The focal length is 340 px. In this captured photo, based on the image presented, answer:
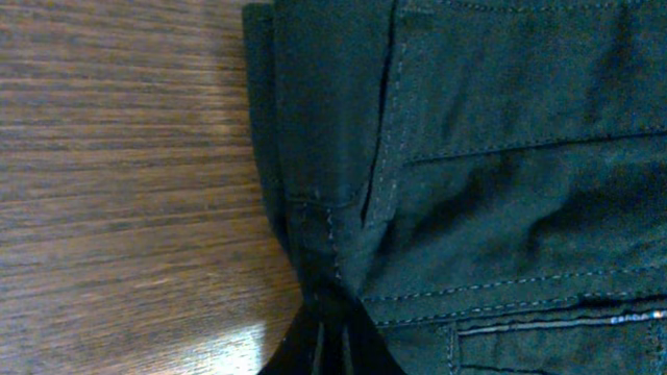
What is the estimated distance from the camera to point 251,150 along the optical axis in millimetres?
88

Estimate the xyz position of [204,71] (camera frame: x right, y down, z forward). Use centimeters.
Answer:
(-3.0, -2.8, 8.2)

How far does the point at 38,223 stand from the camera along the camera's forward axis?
73mm

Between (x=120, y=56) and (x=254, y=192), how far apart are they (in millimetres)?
43

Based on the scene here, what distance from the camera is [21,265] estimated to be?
7.3cm

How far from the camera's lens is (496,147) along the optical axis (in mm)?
127

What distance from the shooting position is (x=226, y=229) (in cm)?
8.8

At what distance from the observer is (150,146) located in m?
0.079

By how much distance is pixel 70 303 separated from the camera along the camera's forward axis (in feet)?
0.252

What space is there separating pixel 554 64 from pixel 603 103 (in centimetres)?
3.1

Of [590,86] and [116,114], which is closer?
[116,114]

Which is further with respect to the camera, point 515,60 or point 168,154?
point 515,60

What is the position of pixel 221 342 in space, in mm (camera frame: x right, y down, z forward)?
(-30, 43, 92)

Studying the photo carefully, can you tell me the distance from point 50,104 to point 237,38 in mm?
43

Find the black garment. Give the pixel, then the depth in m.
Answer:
(500,156), 0.129 m

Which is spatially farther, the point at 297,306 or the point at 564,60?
the point at 564,60

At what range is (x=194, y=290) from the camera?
87 millimetres
